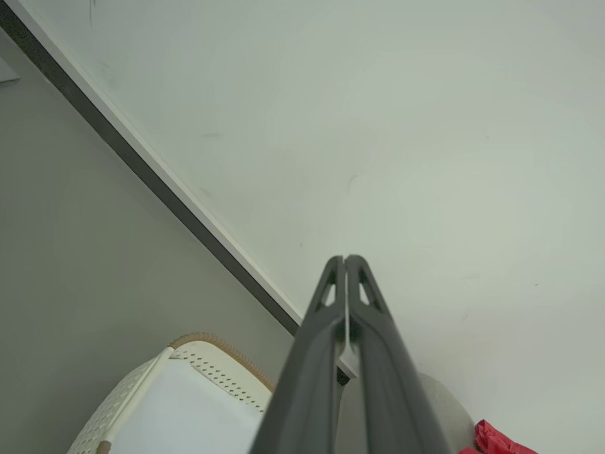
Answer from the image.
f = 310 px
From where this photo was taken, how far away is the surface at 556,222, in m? 0.52 m
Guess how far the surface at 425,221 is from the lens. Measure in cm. 59 cm
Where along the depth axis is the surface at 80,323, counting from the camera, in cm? 47 cm
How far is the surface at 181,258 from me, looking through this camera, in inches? 26 in
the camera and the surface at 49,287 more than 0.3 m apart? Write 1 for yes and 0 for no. 1
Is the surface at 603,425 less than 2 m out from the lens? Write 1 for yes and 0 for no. 1
